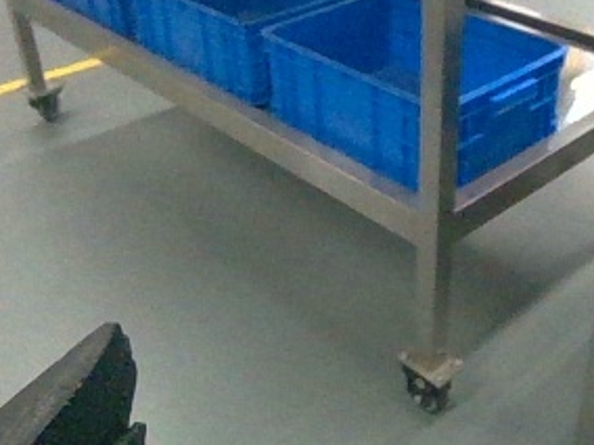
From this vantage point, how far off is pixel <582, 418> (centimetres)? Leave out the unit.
119.6
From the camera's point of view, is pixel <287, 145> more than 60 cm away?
yes
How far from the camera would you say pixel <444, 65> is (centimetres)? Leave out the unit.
104.2
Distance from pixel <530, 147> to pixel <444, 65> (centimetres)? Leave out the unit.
35.5
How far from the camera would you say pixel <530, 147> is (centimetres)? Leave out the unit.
133.1
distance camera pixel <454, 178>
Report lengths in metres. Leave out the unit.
1.156
